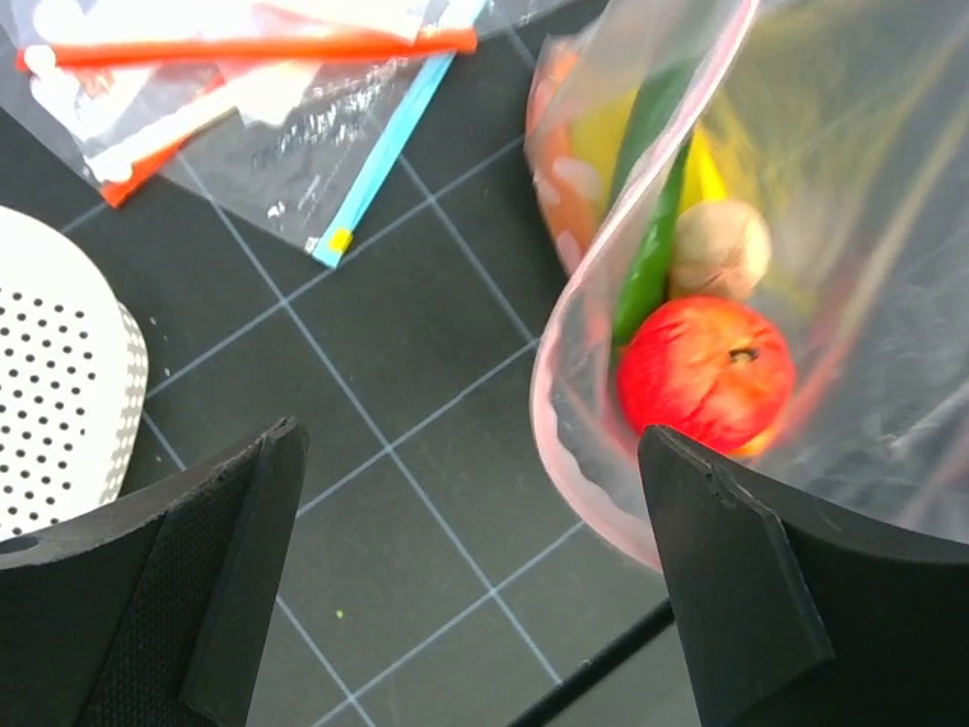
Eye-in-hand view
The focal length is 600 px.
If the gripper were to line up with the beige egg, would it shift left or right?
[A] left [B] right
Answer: [B] right
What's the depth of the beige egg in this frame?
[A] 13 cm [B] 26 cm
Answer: [B] 26 cm
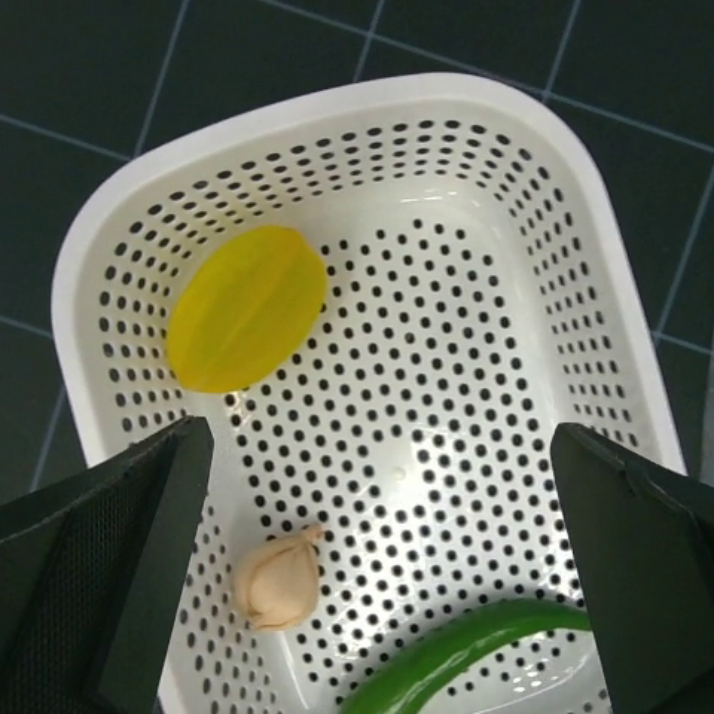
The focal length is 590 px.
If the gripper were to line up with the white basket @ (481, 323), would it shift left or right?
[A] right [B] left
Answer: [A] right
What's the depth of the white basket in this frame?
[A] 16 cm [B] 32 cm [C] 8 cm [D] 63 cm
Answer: [B] 32 cm
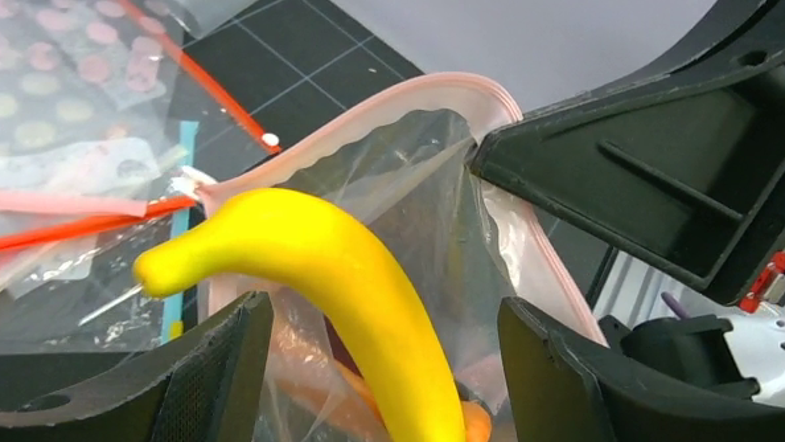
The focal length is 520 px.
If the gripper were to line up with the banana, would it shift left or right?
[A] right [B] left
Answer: [B] left
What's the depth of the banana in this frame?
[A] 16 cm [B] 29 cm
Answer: [A] 16 cm
